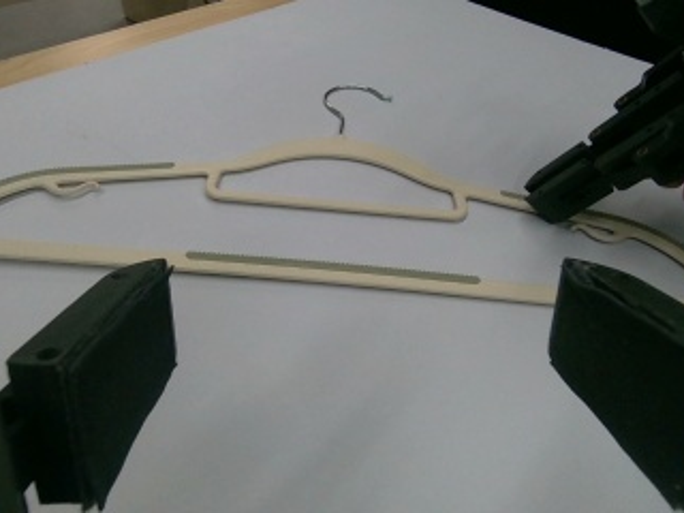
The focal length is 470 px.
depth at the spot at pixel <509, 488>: 6.9 inches
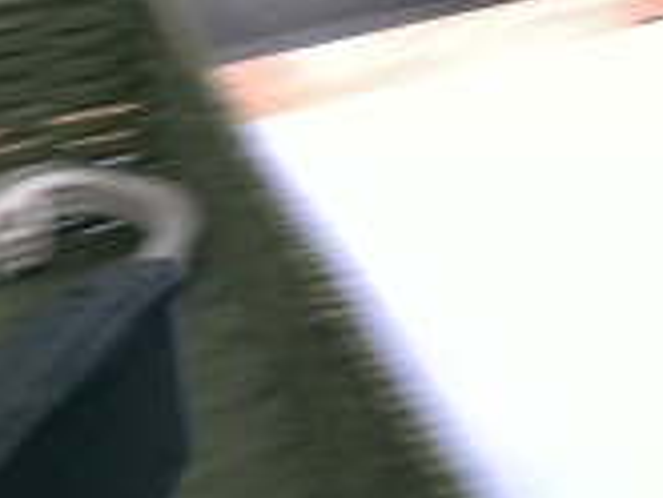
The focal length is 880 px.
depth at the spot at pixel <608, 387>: 12.9 inches
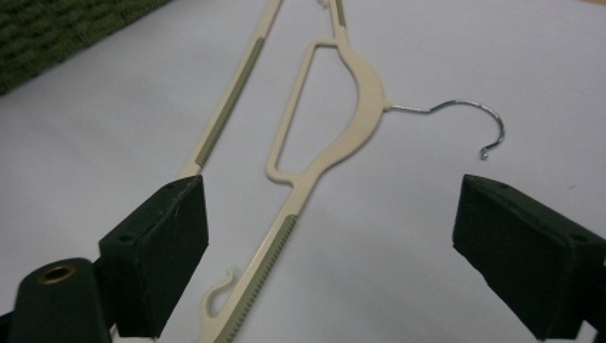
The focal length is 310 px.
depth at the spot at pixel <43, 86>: 11.1 inches
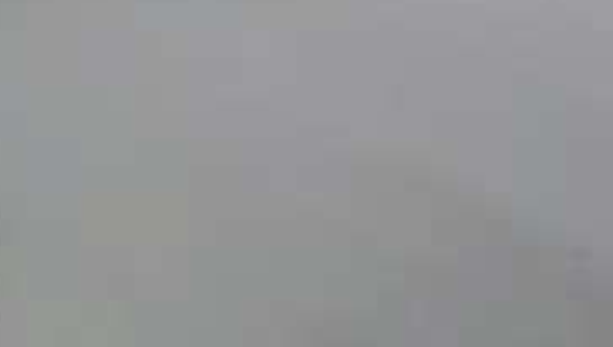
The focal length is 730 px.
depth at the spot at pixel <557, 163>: 11.2 inches
